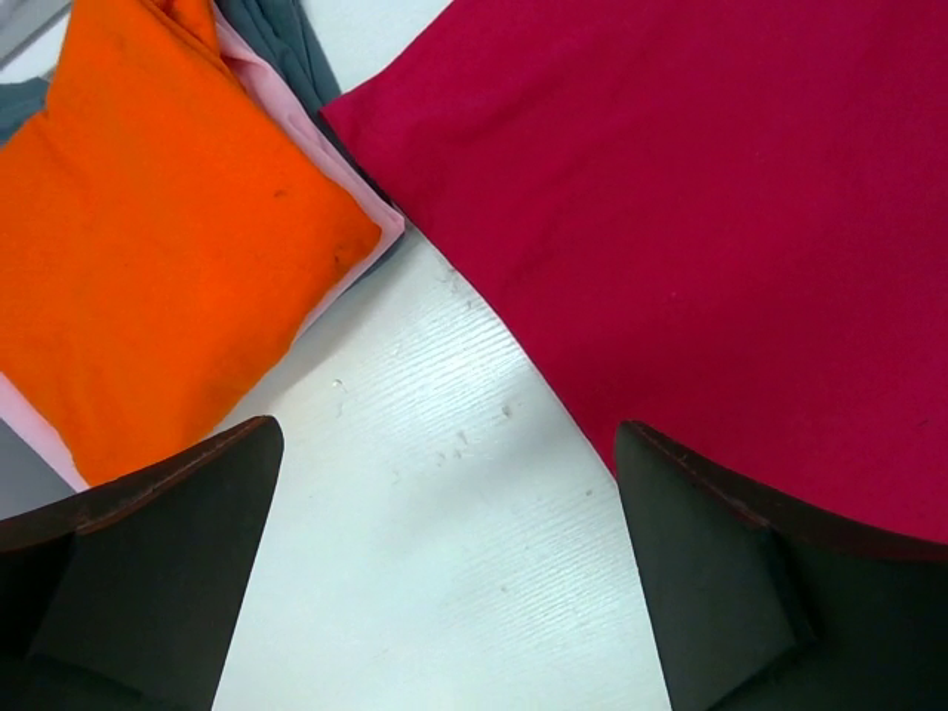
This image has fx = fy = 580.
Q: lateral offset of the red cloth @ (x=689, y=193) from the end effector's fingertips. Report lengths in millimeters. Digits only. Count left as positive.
-118

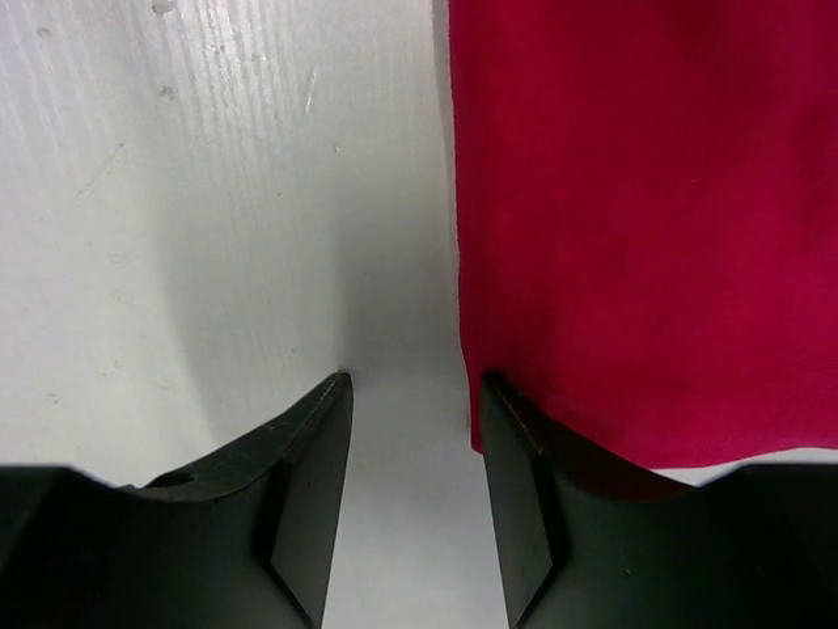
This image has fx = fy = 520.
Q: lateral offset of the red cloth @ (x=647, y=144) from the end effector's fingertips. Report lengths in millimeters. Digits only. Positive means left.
-52

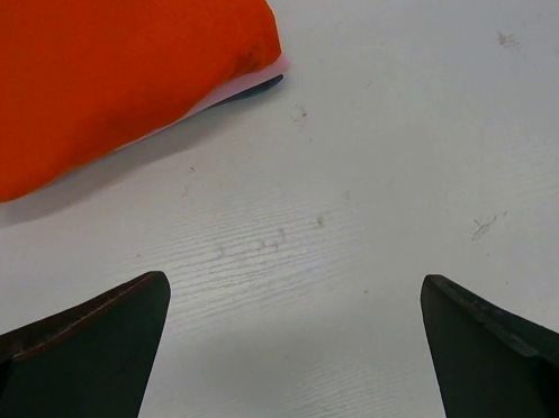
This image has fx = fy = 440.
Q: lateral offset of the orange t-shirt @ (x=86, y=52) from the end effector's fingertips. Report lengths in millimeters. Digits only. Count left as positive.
129

